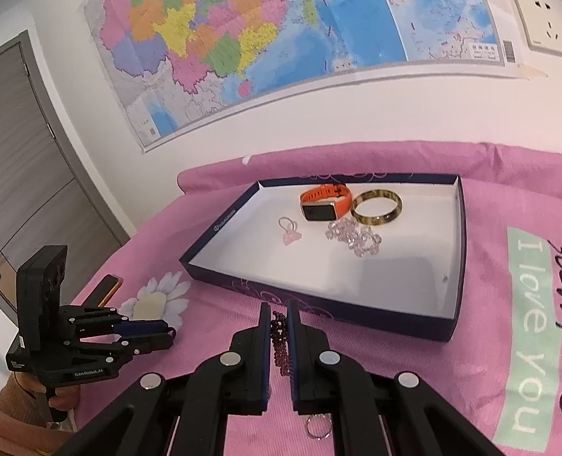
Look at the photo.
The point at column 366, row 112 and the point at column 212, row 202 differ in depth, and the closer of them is the point at column 366, row 112.
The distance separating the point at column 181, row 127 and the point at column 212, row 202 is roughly 25 centimeters.
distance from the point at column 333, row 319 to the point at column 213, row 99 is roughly 46 centimeters
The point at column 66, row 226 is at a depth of 105 centimeters.
